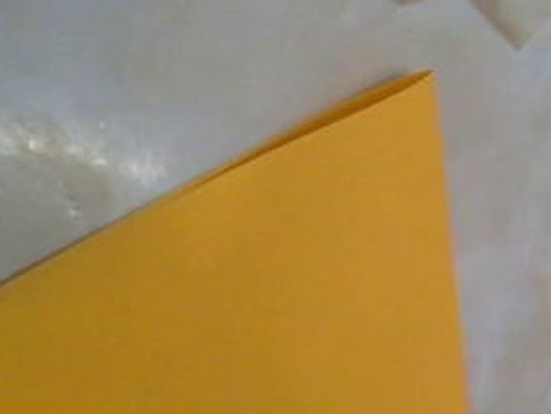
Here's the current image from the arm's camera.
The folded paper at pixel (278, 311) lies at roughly 8.1 centimetres from the camera.
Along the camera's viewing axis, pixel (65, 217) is 6.3 centimetres out.
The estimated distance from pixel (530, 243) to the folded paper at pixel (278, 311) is 5.4 centimetres.
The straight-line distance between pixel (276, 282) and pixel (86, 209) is 2.3 centimetres.
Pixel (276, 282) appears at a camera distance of 8.0 centimetres.
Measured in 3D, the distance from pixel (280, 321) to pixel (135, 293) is 1.9 centimetres.
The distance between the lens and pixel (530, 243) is 11.7 centimetres.
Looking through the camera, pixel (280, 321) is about 8.1 centimetres away.
